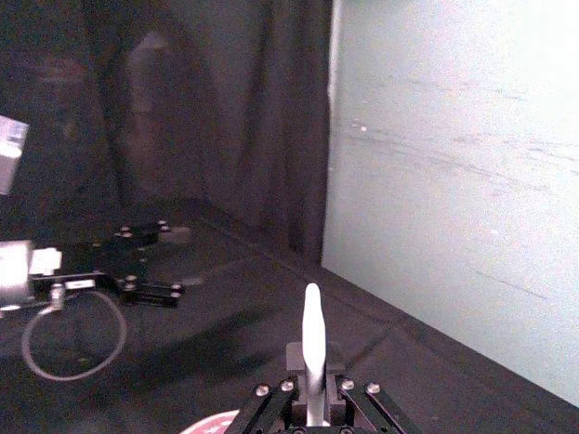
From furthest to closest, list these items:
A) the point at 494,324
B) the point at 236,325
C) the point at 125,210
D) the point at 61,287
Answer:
the point at 125,210
the point at 494,324
the point at 236,325
the point at 61,287

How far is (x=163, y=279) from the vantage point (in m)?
0.560

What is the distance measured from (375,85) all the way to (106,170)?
60.8 cm

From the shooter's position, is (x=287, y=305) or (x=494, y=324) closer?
(x=287, y=305)

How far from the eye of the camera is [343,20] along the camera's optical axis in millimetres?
818

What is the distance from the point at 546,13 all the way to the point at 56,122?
856mm

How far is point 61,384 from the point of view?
1.224 feet

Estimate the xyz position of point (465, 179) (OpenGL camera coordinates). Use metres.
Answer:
(0.339, 0.072, -0.703)

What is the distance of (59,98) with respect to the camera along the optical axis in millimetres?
677

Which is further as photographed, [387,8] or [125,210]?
[125,210]

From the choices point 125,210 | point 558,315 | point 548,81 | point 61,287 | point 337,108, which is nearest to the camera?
point 61,287

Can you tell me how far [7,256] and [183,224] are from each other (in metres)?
0.435

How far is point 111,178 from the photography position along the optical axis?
0.786 m

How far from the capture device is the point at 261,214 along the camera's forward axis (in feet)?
3.158

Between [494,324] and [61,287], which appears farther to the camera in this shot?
[494,324]

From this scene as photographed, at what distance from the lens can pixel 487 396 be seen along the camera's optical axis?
379 mm

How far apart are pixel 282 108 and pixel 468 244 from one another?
1.661 ft

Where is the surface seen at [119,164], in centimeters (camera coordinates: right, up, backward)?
(-36.6, 11.2, -78.4)

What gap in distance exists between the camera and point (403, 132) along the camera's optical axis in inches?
30.47

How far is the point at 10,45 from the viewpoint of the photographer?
61.1 cm

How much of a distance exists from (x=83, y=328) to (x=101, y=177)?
42.0 cm

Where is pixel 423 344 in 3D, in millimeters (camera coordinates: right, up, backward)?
(163, -155, -445)

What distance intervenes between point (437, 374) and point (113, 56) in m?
0.757
